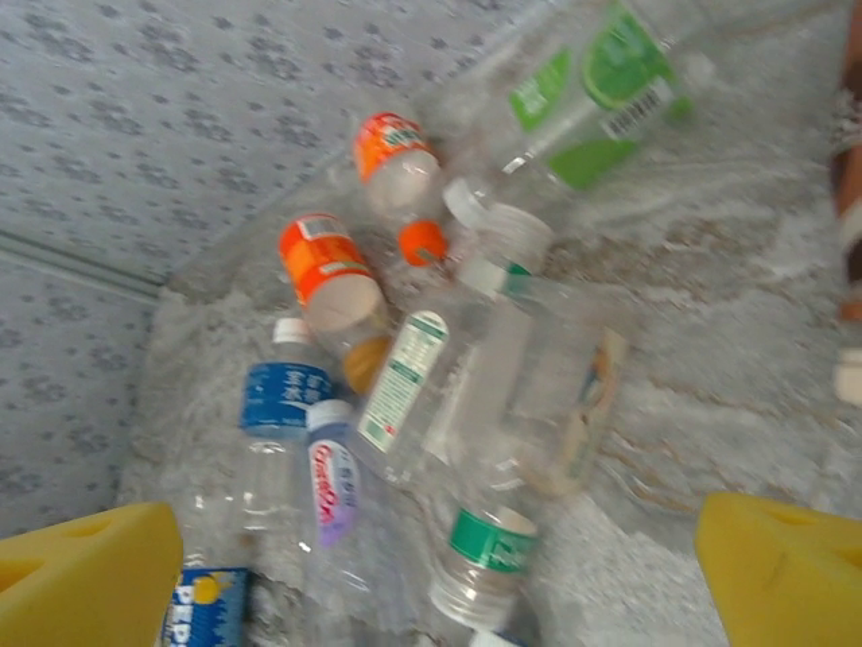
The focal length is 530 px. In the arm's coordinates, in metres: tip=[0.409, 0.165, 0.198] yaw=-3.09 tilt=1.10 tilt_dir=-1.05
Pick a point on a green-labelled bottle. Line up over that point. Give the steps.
Green-labelled bottle: at (594, 95)
Going straight down, the gripper lands at: (734, 554)
Error right in the picture ≈ 0.007 m, after correcting for the viewing angle (in raw pixels, the point is left of the landing spot)
Error up in the picture ≈ 0.206 m
Picture right, in the arm's axes = (cos(yaw), sin(yaw)) = (cos(-3.09), sin(-3.09)) = (-0.999, -0.052)
Picture up, in the arm's axes = (-sin(yaw), cos(yaw)) = (0.052, -0.999)
Move = error right · picture right + error up · picture up = 0.007 · (-0.999, -0.052) + 0.206 · (0.052, -0.999) = (0.004, -0.206) m
New position = tip + move = (0.409, 0.165) + (0.004, -0.206) = (0.413, -0.041) m
Length of the move = √(0.004² + (-0.206)²) = 0.206 m
Lined up already (within 0.02 m)? 0.206 ≥ 0.02, so no
